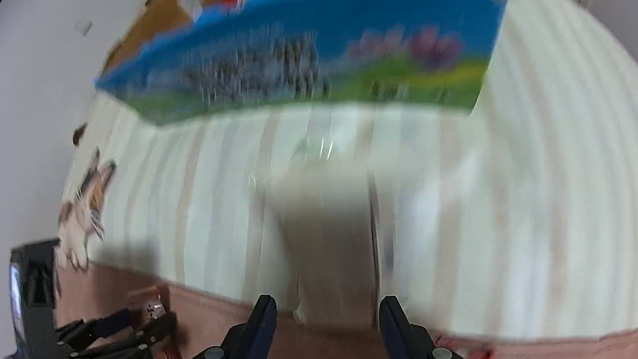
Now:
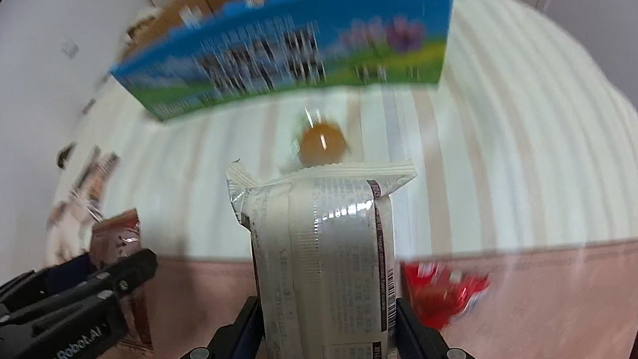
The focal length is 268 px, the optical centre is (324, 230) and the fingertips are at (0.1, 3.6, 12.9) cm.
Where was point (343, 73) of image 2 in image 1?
[354, 89]
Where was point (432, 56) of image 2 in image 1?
[468, 77]
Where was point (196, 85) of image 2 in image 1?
[188, 95]
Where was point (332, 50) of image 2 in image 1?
[339, 63]
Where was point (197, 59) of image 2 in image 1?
[182, 71]
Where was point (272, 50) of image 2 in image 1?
[265, 62]
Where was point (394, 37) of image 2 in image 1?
[420, 52]
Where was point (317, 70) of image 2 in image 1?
[319, 86]
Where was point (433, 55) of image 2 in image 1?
[469, 76]
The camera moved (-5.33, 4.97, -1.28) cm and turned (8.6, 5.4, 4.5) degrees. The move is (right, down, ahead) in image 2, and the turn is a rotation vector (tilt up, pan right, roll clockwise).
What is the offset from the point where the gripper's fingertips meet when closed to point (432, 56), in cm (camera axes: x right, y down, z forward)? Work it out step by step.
In image 1: (468, 77)
Lens distortion: too large to triangulate
Depth by eye ≈ 18.7 cm
Right of the camera ≈ 9.6 cm
Down from the camera ≈ -15.5 cm
From the fingertips = (right, down, depth) - fingertips = (9.6, -15.5, 18.7) - (0.1, 3.6, 12.9) = (9.5, -19.1, 5.8) cm
Between the fingers? no
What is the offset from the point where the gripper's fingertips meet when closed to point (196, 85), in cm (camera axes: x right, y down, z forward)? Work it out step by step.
In image 1: (188, 95)
Lens distortion: too large to triangulate
Depth by eye ≈ 23.1 cm
Right of the camera ≈ -13.6 cm
Down from the camera ≈ -15.5 cm
From the fingertips = (right, down, depth) - fingertips = (-13.6, -15.5, 23.1) - (0.1, 3.6, 12.9) = (-13.7, -19.1, 10.2) cm
Between the fingers? no
